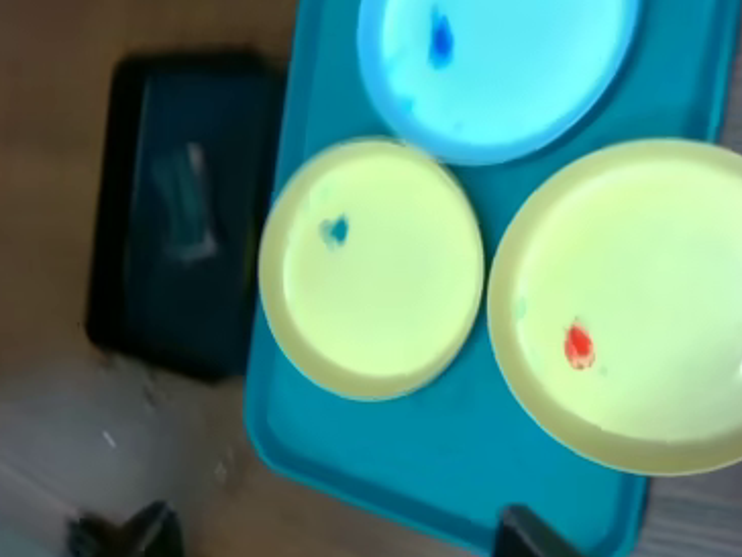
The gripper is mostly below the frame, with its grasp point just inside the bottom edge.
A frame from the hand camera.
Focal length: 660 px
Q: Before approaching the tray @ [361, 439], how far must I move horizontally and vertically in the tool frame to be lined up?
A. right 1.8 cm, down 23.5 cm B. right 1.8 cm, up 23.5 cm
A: A. right 1.8 cm, down 23.5 cm
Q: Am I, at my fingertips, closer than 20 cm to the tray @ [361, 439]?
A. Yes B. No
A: B. No
